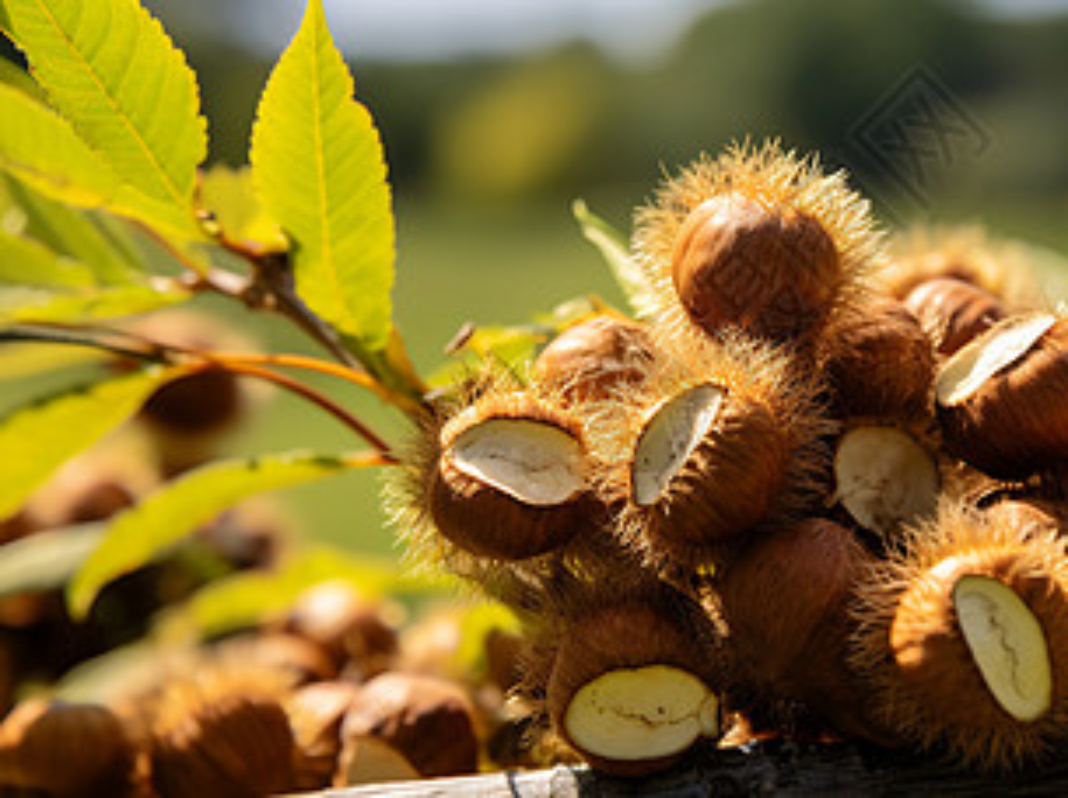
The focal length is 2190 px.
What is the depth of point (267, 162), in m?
0.38
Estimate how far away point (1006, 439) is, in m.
0.34
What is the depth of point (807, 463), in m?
0.34
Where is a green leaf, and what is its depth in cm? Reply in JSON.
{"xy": [327, 183], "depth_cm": 38.5}
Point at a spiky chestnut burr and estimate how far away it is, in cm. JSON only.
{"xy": [982, 638], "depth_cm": 31.4}
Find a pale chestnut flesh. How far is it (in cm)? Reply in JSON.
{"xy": [642, 715], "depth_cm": 32.6}
